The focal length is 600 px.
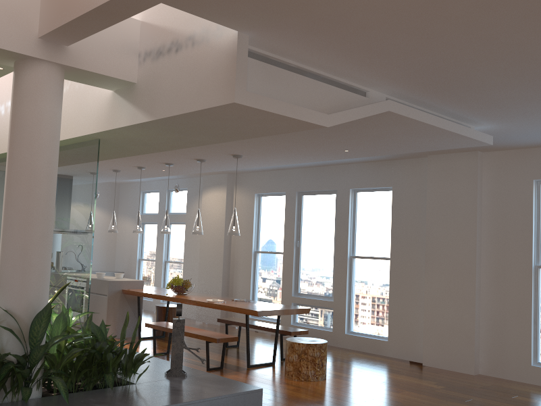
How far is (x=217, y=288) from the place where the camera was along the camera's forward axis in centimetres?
1069

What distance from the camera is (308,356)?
6.43m

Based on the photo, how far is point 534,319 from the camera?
6.94m

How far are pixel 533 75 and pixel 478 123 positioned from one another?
1.61 metres

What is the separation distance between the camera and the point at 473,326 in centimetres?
726

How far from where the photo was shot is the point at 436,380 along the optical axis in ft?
22.3

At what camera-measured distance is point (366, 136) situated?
582 centimetres

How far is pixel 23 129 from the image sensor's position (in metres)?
3.89

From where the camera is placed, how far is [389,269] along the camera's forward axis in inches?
331

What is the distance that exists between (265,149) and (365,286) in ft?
9.62

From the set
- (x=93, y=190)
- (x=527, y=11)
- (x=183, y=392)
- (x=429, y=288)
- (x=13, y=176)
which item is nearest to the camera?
(x=527, y=11)

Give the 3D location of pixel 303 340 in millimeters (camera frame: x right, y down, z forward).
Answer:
(367, 1524, 6670)

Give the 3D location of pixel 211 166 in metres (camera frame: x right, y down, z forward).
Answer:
(-0.84, -0.52, 8.52)

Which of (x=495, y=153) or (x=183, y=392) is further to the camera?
(x=495, y=153)

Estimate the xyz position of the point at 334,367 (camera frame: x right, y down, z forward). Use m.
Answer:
(0.77, 1.99, 7.24)

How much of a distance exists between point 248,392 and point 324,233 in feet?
17.0

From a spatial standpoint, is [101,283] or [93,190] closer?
[93,190]

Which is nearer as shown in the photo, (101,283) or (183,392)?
(183,392)

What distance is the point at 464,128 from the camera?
561cm

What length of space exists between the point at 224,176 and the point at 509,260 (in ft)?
17.4

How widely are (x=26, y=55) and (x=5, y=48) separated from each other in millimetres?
144

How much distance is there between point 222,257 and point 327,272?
7.48 feet

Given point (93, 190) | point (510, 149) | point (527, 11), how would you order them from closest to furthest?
point (527, 11)
point (93, 190)
point (510, 149)
